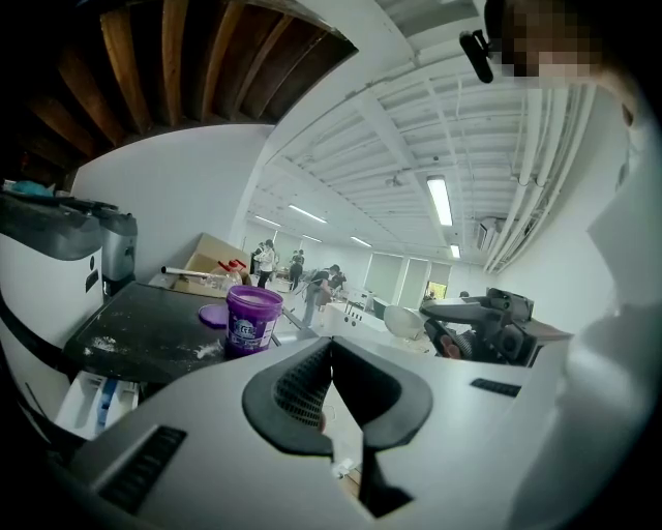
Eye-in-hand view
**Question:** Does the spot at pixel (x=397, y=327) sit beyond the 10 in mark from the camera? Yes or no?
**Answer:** No

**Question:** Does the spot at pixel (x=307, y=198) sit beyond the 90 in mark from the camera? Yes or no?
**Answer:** Yes

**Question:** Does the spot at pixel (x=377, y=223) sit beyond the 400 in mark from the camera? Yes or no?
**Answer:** No

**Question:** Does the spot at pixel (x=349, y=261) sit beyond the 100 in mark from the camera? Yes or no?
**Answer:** Yes

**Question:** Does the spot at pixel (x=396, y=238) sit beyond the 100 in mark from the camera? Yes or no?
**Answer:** Yes

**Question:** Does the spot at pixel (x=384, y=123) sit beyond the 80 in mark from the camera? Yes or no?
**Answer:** No

